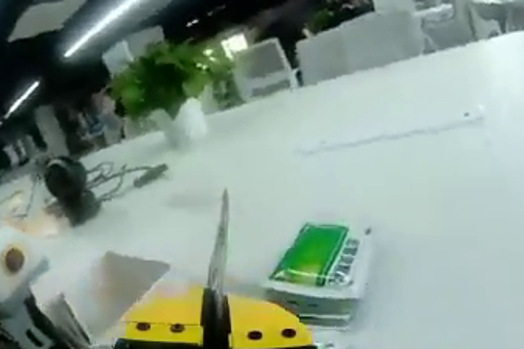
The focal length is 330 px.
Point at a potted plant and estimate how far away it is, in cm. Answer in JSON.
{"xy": [158, 89], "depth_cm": 89.1}
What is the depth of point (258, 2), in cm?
441.8
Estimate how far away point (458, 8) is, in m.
1.97
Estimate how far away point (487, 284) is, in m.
0.14
